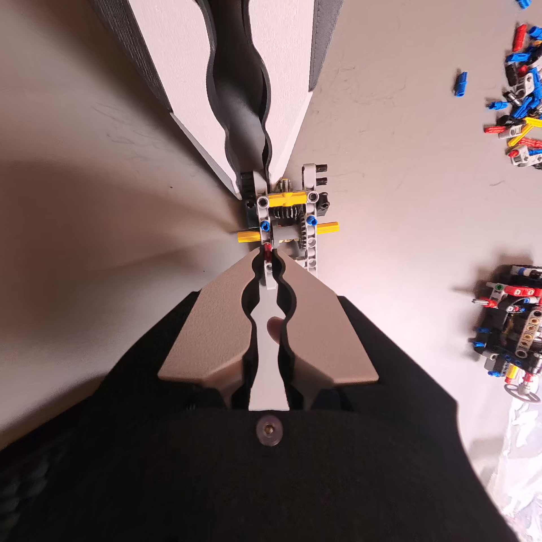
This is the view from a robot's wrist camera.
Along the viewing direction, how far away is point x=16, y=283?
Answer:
150 mm.
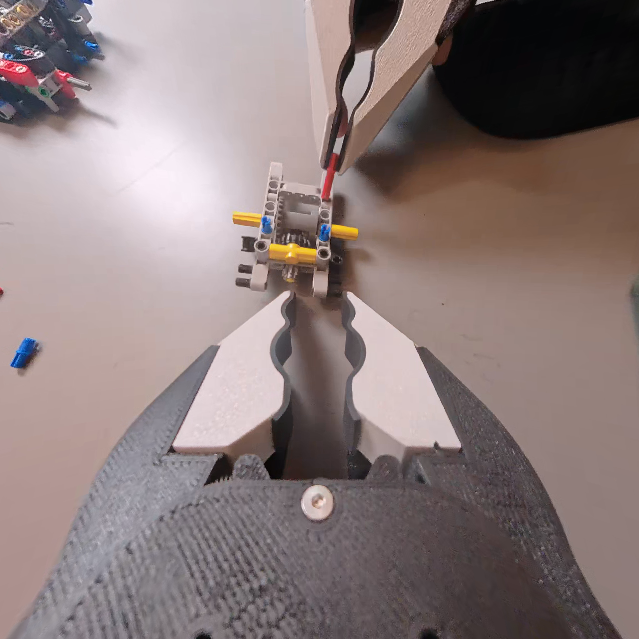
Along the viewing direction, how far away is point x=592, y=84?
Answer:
187 mm.
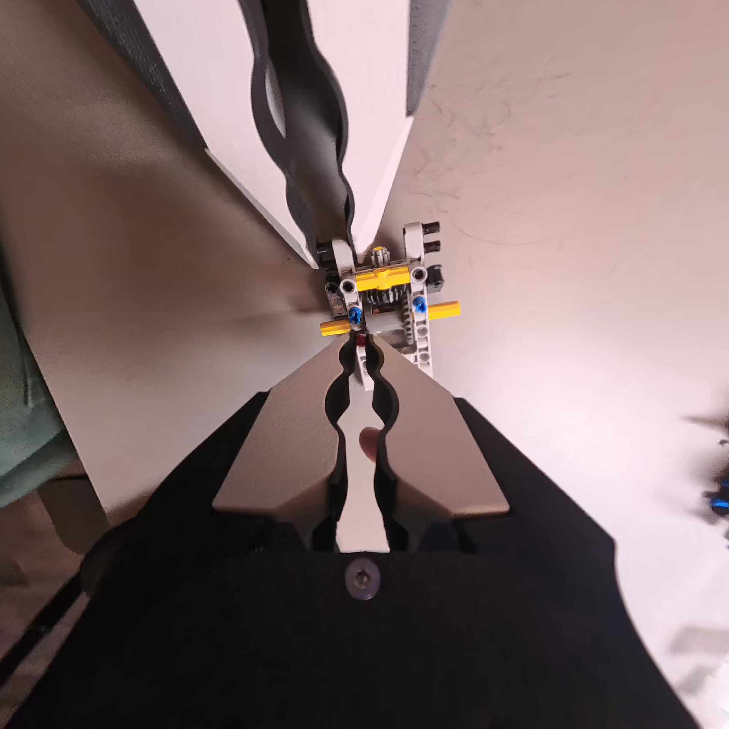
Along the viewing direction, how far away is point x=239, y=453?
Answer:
75 mm.
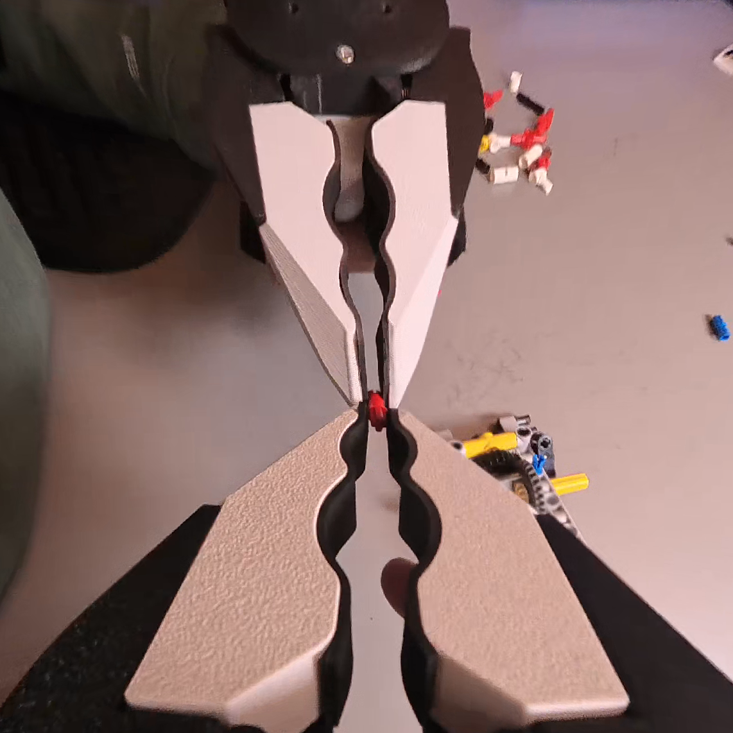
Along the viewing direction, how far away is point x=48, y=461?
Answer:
239 mm.
